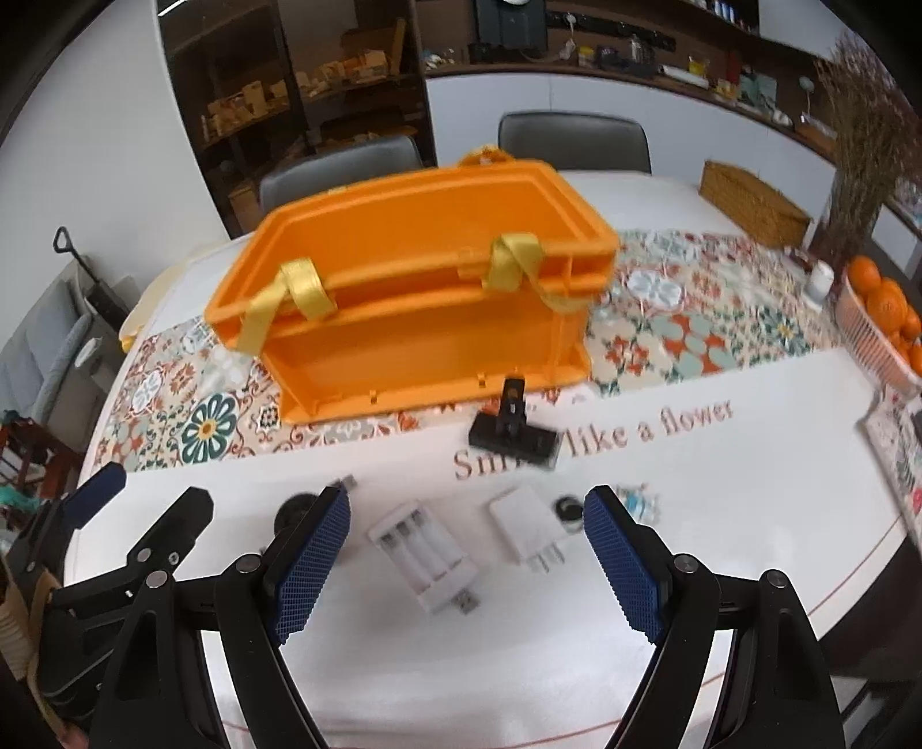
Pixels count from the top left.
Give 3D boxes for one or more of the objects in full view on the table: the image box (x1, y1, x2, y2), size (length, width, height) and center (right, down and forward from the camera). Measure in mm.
1. white power adapter: [488, 486, 567, 572], [58, 35, 23], [47, 108, 224] mm
2. black clip: [468, 377, 561, 467], [67, 45, 48], [43, 40, 264] mm

